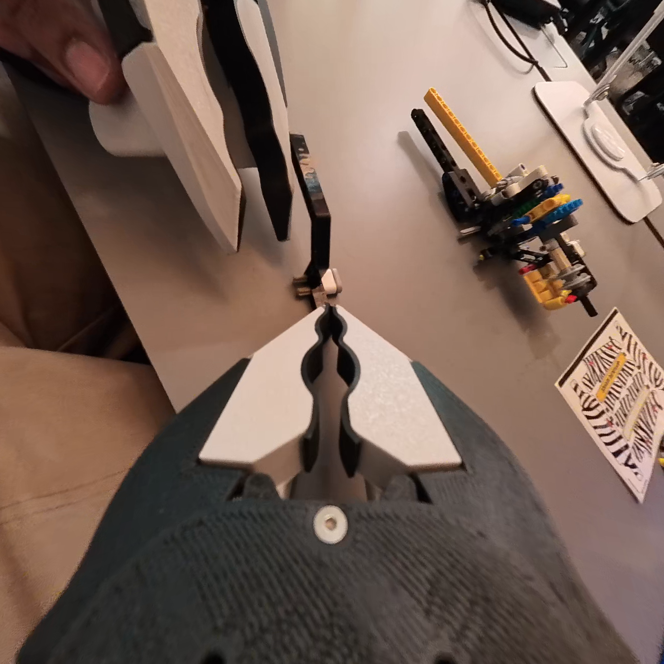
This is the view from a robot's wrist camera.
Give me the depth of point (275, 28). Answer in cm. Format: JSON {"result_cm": 22.2}
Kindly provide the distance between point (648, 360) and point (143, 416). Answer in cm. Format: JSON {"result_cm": 43.6}
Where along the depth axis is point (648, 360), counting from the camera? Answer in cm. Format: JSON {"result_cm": 27.5}
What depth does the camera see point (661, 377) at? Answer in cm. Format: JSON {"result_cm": 27.2}
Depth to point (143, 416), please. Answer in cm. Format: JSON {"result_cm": 15.8}
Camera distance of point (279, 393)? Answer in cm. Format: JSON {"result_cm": 8.2}
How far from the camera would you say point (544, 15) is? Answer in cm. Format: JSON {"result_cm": 45.2}
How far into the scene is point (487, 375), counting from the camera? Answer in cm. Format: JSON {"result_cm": 19.6}
